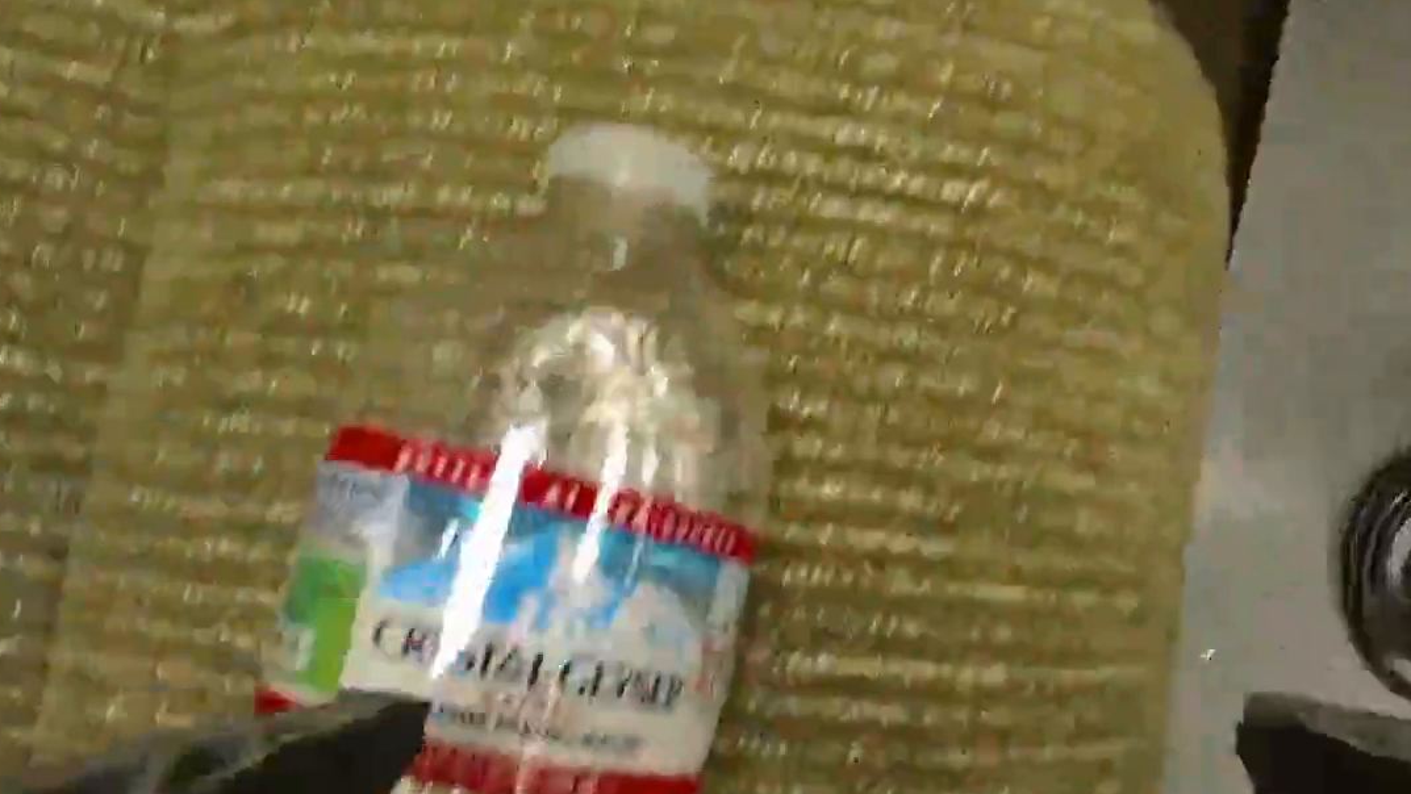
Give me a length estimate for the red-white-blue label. The physical length of the red-white-blue label comes to roughly 6.1 cm.
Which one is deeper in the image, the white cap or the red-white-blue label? Comparing the white cap and the red-white-blue label, the more distant object is the white cap.
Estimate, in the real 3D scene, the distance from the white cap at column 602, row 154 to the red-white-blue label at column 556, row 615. The 3D distance between the white cap at column 602, row 154 and the red-white-blue label at column 556, row 615 comes to 7.1 cm.
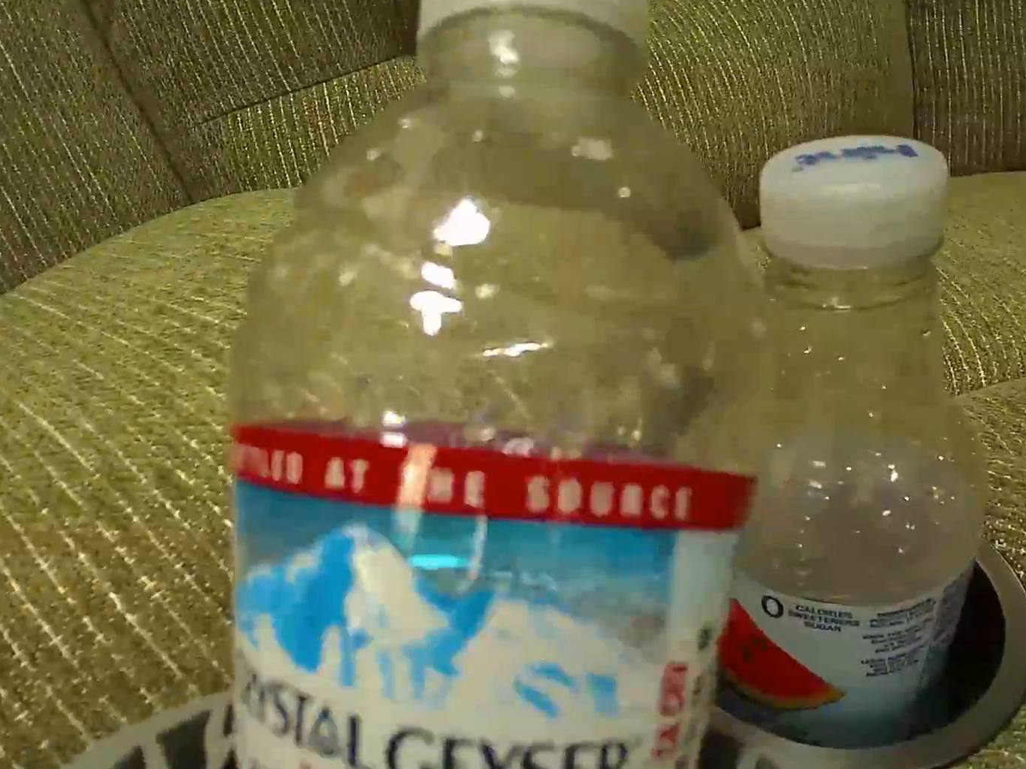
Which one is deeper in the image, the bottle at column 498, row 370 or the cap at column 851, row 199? Comparing the bottle at column 498, row 370 and the cap at column 851, row 199, the more distant object is the cap.
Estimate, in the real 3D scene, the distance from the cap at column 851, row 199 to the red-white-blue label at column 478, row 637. The 3D distance between the cap at column 851, row 199 and the red-white-blue label at column 478, row 637 comes to 10.8 cm.
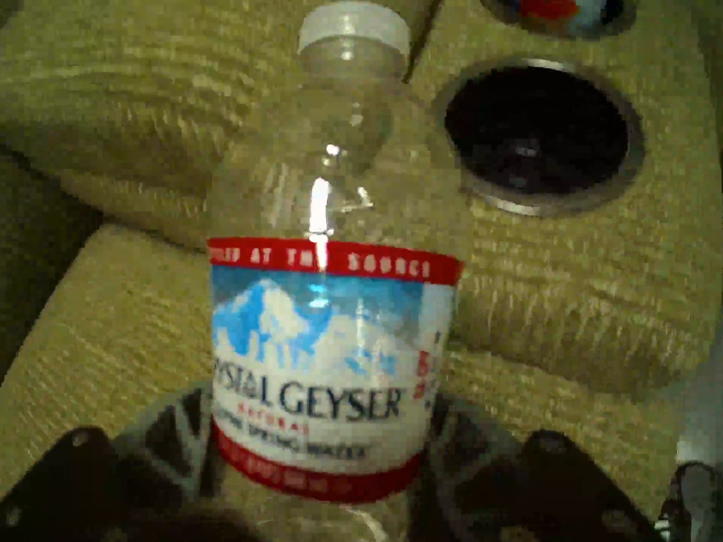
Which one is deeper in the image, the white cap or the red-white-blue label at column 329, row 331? Comparing the white cap and the red-white-blue label at column 329, row 331, the more distant object is the white cap.
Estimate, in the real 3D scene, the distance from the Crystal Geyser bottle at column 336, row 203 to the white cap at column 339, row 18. The 3D distance between the Crystal Geyser bottle at column 336, row 203 and the white cap at column 339, row 18 comes to 5.6 cm.
